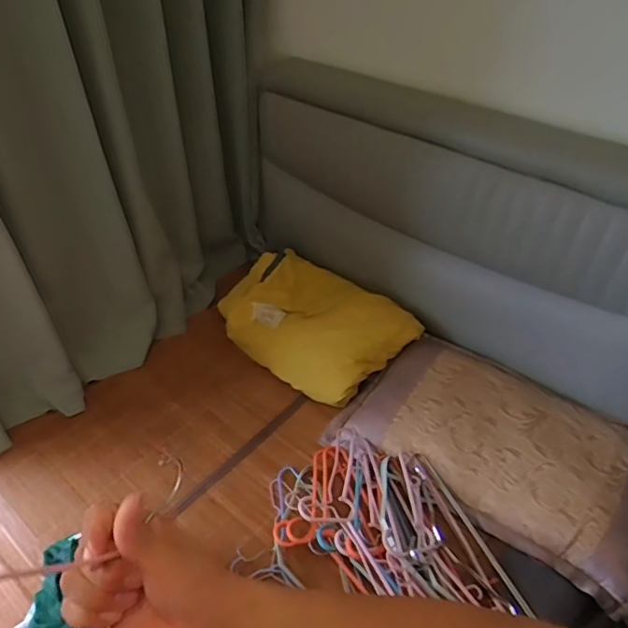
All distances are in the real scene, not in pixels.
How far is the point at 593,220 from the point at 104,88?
1.031 m

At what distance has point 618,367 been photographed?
1332 mm

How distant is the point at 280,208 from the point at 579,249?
0.929 meters

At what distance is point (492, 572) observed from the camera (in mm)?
1055

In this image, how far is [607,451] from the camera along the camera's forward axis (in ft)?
3.940

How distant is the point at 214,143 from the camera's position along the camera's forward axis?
4.890 ft

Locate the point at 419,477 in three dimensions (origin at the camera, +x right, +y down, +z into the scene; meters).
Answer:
(0.235, 0.368, 1.179)

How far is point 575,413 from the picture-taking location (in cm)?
128.3

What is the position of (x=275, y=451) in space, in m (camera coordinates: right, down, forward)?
(-0.098, 0.347, 1.296)

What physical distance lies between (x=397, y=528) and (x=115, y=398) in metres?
0.792

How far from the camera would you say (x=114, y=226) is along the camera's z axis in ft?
4.109

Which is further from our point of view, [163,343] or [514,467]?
[163,343]

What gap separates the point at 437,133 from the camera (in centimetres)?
144.7

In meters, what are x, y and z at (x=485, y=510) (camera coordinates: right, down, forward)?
(0.373, 0.430, 1.145)

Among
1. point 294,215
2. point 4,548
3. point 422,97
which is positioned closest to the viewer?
point 4,548

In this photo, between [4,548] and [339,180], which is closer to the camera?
[4,548]

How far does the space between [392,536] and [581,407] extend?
2.062 ft

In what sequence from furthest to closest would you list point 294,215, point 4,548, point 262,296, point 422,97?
1. point 294,215
2. point 262,296
3. point 422,97
4. point 4,548

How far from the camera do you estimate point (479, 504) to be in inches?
45.40

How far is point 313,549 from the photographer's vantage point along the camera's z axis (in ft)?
3.415

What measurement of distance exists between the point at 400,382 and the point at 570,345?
0.438 m

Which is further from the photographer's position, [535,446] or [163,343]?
[163,343]

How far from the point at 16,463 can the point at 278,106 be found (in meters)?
1.169
